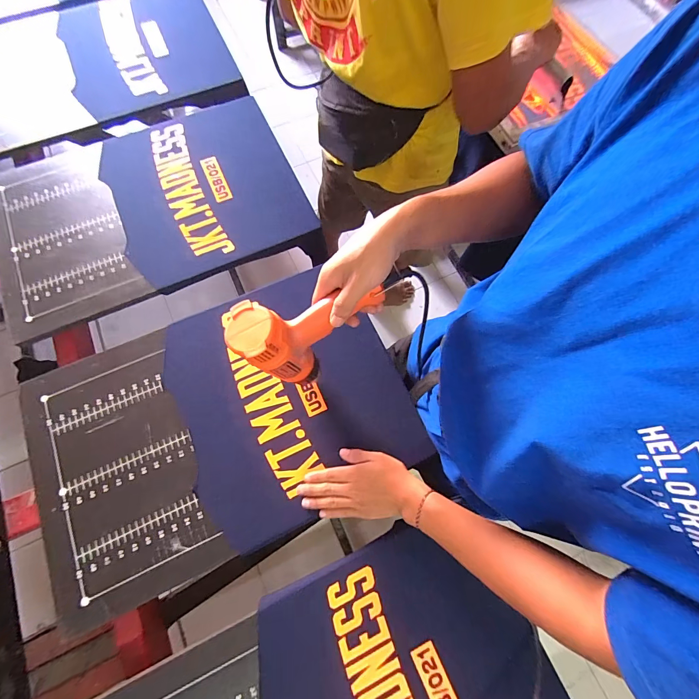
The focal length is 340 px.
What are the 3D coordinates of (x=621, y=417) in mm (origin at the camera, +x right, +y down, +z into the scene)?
(172, 43, 213)

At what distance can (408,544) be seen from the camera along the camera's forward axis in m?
0.517

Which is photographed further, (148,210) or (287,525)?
(148,210)

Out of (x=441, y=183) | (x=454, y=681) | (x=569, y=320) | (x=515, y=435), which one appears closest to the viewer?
(x=569, y=320)

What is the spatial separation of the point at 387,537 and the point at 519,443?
1.041 feet

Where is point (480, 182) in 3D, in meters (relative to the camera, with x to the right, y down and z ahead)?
(0.154, -0.196, 0.395)

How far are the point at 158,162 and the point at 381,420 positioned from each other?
73.3 cm

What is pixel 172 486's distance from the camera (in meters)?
0.530

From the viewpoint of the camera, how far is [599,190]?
0.792 feet

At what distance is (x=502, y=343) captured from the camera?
1.060 feet

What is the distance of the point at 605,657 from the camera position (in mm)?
287

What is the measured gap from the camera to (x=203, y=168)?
73.7 centimetres

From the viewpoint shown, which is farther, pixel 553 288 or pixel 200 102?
pixel 200 102

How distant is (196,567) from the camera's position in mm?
494

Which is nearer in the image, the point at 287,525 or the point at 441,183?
the point at 287,525

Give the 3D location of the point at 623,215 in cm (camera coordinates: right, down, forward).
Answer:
(17.9, -8.8, 21.9)

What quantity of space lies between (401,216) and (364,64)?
1.311 ft

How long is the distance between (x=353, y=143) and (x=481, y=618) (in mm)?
862

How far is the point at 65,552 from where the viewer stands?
0.502 meters

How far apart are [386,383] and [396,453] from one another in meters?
0.122

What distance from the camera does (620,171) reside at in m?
0.229

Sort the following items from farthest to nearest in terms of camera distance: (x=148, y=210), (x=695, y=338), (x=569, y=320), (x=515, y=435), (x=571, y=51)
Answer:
(x=571, y=51)
(x=148, y=210)
(x=515, y=435)
(x=569, y=320)
(x=695, y=338)

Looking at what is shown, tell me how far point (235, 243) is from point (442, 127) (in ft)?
1.565
